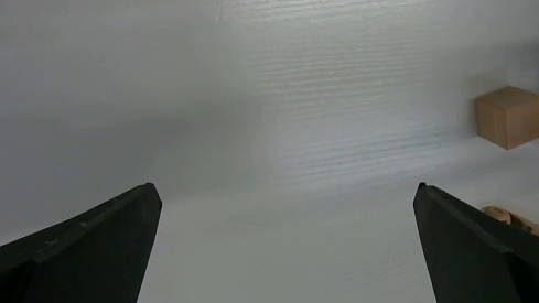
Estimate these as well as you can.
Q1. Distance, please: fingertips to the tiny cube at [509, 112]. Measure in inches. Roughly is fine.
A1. approximately 7 inches

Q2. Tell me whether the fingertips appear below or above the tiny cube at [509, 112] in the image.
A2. below

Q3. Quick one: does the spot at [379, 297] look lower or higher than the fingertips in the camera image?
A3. lower

